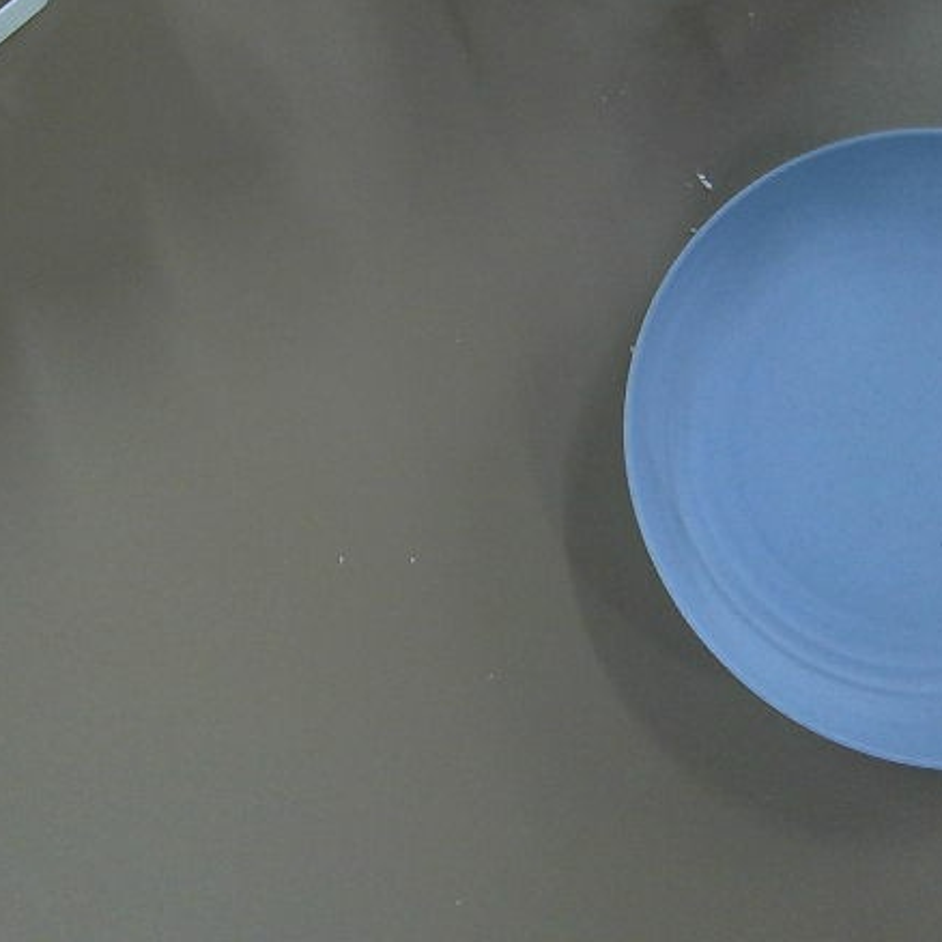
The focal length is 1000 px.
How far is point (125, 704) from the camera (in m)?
0.38
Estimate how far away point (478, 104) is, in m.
0.40
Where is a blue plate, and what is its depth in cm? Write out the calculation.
Position in the image: (839, 416)
Edges: (841, 143), (841, 743)
Size in pixels = 743 - 143 = 600 px
Real size: about 21.5 cm
Distance from the camera = focal length * real size / size in pixels = 1000 * 21.5 / 600 = 35.8 cm
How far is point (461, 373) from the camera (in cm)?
38.6
